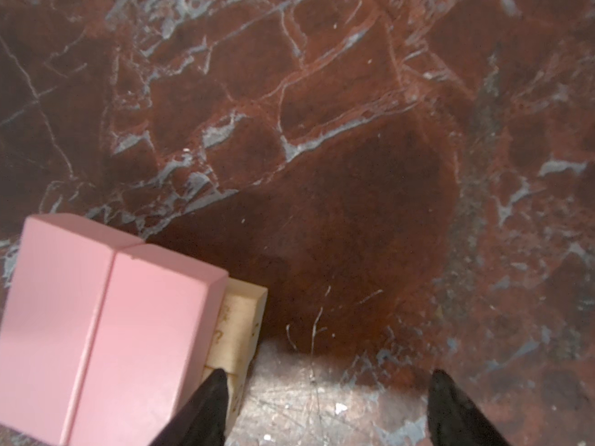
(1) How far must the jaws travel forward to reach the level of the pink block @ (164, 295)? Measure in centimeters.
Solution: 0.8cm
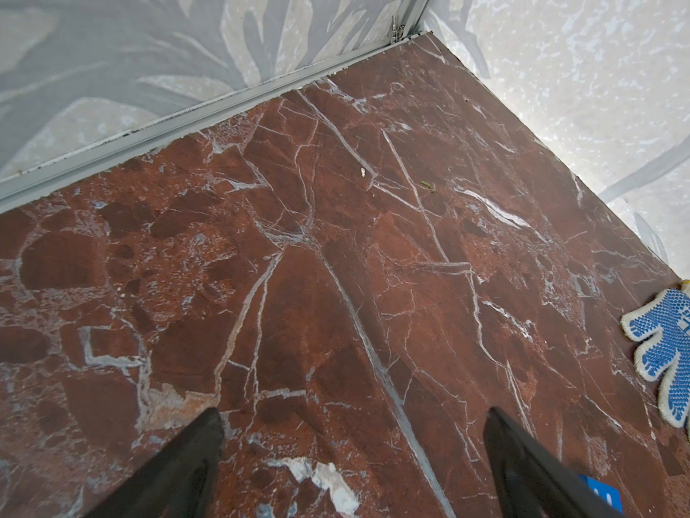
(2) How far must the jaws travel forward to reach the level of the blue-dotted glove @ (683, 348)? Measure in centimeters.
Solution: 18.2cm
